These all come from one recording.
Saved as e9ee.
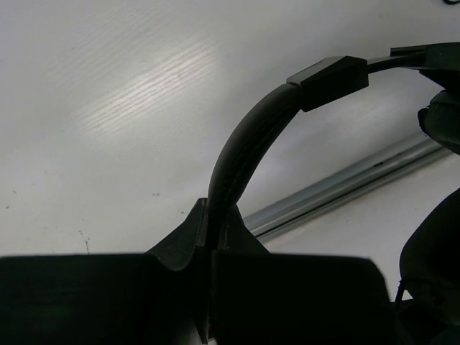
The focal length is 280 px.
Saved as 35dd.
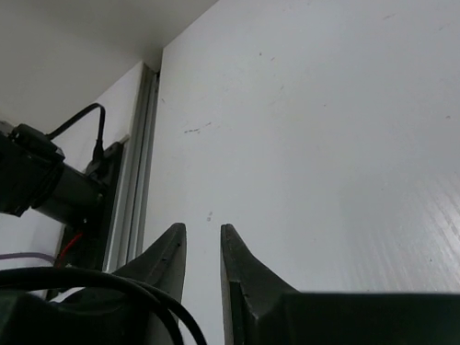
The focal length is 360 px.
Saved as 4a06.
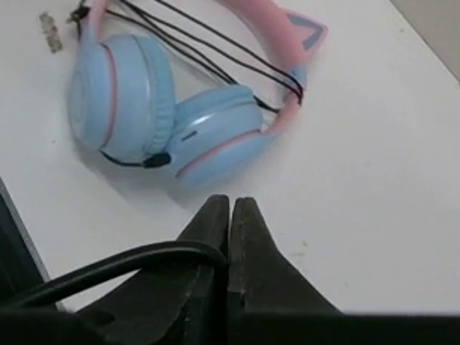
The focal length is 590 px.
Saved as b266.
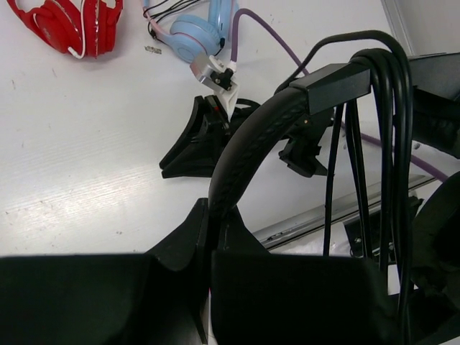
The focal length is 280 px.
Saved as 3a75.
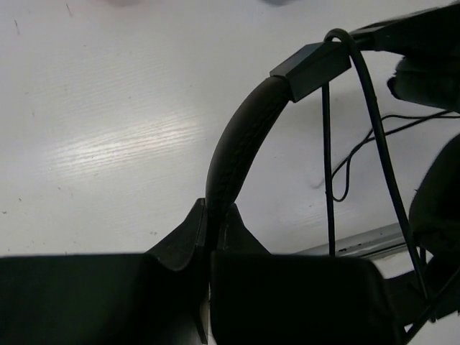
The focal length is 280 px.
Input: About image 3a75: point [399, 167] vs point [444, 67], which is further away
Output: point [399, 167]
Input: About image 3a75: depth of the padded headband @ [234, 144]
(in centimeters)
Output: 11.0 centimetres
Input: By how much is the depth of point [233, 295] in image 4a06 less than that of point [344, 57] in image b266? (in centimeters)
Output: 53.9 centimetres
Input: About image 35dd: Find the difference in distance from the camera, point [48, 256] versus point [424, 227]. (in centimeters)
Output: 26.2 centimetres
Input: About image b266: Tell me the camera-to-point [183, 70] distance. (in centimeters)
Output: 53.3 centimetres
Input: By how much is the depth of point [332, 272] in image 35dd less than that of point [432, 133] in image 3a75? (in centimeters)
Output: 19.8 centimetres
